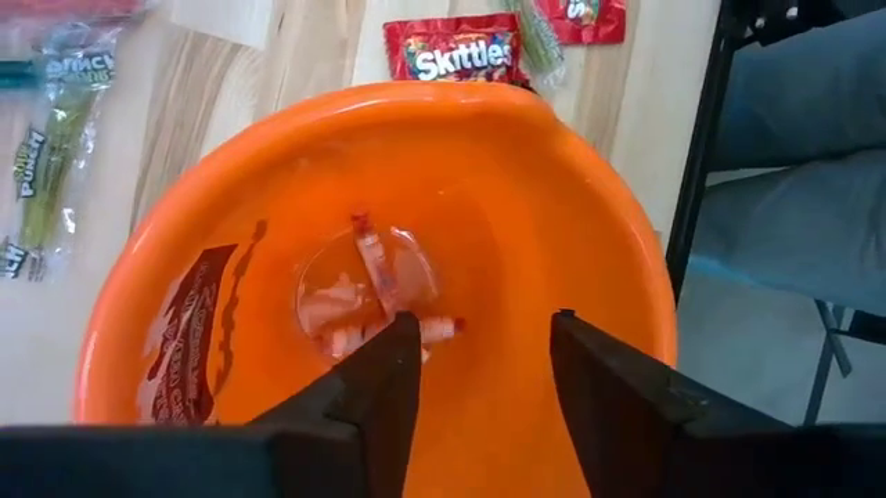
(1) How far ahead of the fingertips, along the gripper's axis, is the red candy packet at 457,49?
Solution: 17.0 cm.
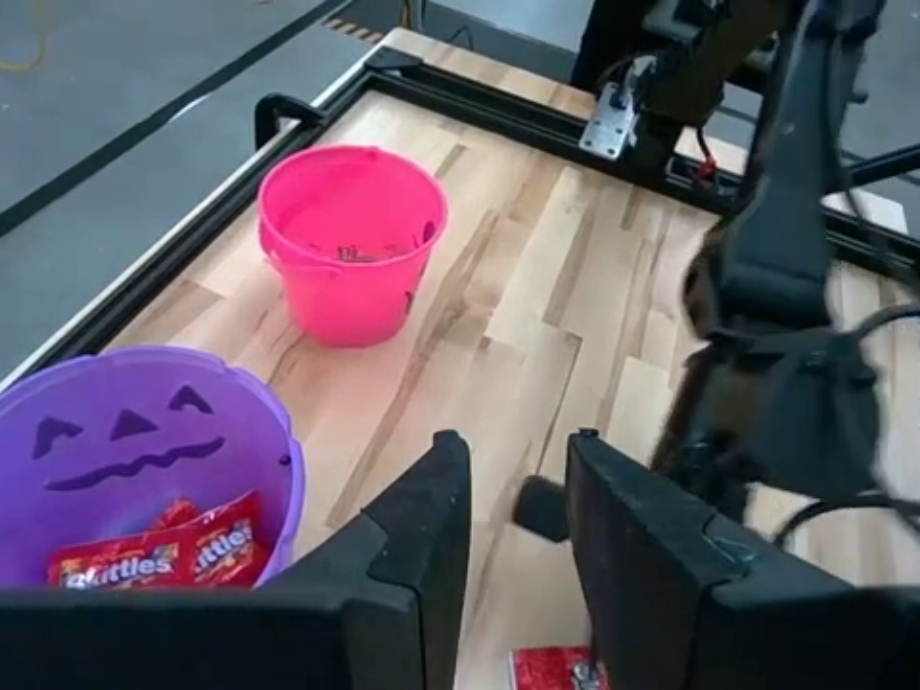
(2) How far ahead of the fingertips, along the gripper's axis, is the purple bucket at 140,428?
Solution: 24.8 cm.
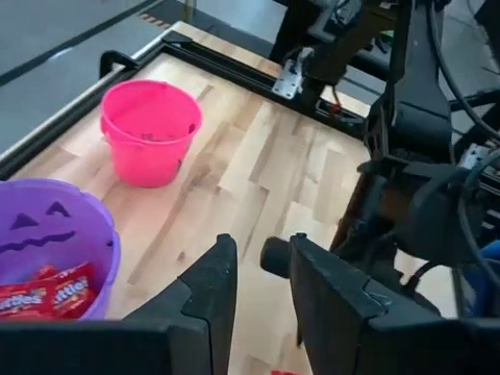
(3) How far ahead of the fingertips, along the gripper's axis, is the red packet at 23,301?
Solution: 20.4 cm.
